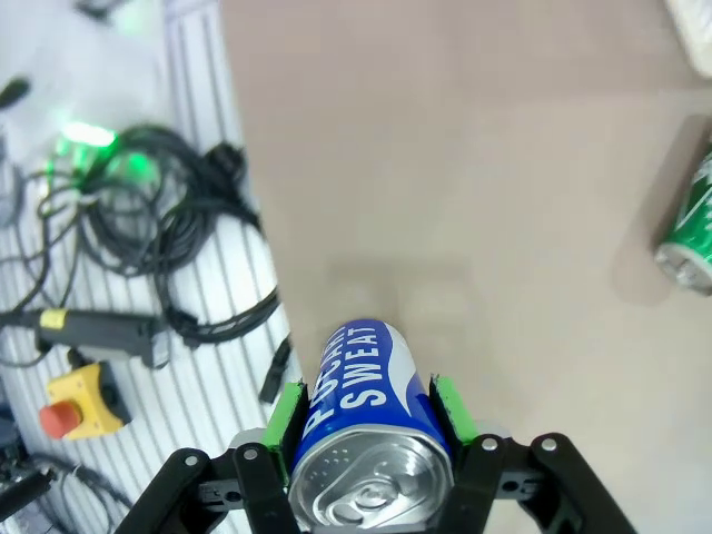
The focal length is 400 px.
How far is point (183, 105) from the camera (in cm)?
34.7
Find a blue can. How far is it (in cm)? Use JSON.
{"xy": [363, 429], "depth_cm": 9.5}
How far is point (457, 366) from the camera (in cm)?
22.9
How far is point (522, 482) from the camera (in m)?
0.092
